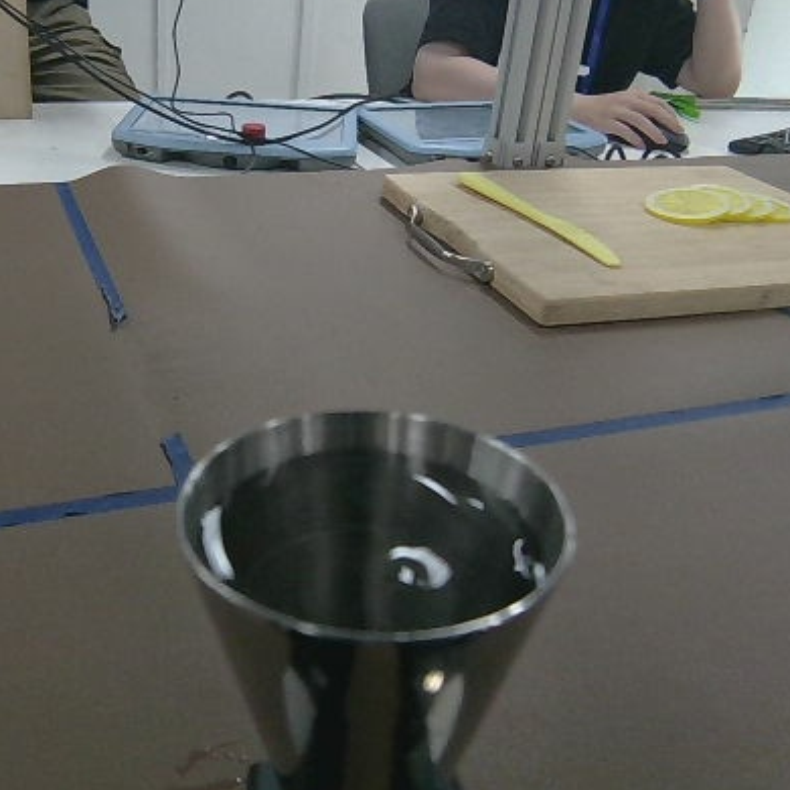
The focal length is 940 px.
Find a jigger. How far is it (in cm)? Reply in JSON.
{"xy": [377, 556], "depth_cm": 13.0}
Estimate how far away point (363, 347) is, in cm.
50.1
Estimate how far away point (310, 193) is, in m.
0.728
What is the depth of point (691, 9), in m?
1.689
